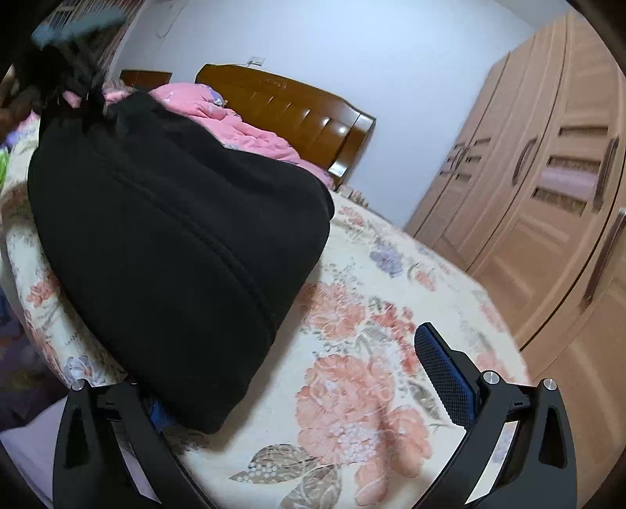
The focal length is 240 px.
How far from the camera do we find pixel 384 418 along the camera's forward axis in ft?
0.407

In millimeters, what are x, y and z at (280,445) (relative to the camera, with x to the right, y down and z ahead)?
(-17, 89, 91)

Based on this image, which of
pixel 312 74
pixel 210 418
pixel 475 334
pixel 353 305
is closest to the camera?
pixel 210 418

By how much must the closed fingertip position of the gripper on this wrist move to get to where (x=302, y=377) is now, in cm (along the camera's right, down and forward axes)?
(-0.9, 3.2, 0.2)

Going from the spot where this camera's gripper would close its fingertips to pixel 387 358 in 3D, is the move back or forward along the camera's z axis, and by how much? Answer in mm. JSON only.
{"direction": "forward", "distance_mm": 45}

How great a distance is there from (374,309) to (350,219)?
0.244 meters

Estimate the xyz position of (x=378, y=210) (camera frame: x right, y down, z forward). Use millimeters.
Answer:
(492, -398, 1837)

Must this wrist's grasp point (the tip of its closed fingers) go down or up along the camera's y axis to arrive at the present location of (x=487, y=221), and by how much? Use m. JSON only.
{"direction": "up", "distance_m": 0.174}

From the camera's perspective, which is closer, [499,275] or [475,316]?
[475,316]

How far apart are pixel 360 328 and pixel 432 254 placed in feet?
1.373

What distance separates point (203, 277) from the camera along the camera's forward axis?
78 mm

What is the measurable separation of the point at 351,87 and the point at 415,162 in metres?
0.779

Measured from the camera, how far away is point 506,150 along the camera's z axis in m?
0.679

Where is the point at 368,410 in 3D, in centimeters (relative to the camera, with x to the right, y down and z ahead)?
(3.3, 9.2, 12.6)

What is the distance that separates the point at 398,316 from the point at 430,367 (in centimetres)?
14.7

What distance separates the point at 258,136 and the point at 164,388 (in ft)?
5.107

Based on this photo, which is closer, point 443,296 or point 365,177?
point 443,296

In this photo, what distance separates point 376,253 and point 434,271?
0.526ft

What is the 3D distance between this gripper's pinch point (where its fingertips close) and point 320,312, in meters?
0.060

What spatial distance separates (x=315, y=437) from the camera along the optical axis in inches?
3.97

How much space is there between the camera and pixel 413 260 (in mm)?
414

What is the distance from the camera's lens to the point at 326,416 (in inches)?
4.50

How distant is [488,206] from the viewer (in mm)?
707

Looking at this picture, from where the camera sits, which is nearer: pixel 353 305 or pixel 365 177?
pixel 353 305

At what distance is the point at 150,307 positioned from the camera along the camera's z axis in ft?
0.208

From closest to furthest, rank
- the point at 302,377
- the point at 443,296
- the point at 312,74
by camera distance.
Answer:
the point at 302,377
the point at 443,296
the point at 312,74

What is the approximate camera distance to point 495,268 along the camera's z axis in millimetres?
542
